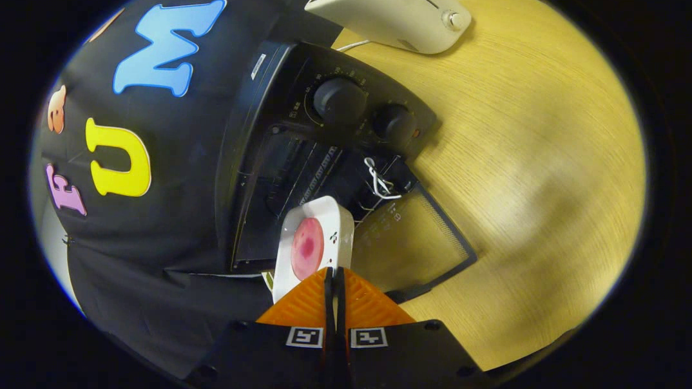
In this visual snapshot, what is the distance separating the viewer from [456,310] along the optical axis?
0.17 metres

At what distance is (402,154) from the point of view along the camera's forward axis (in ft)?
0.71

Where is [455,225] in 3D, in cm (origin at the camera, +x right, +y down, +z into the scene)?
(11.3, 3.8, 19.1)

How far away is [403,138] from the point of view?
0.587 feet

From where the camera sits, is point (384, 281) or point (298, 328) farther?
point (384, 281)

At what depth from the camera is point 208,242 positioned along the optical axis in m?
0.68

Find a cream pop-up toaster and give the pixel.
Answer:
(393, 7)

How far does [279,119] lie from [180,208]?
2.256ft

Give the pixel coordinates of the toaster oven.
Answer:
(284, 161)

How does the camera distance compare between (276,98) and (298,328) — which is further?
(276,98)

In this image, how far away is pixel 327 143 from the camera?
0.16 meters

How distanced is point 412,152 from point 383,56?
24.9 cm

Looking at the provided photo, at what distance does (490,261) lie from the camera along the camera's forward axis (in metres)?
0.15

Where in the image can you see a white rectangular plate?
(337,252)

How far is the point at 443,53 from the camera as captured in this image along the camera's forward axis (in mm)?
209

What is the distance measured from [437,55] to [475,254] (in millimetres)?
308

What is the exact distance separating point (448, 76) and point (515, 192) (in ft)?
0.61

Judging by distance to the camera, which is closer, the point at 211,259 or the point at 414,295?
the point at 414,295

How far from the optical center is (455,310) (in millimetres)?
167

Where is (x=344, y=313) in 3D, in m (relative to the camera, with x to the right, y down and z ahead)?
(0.000, 0.068, 0.087)
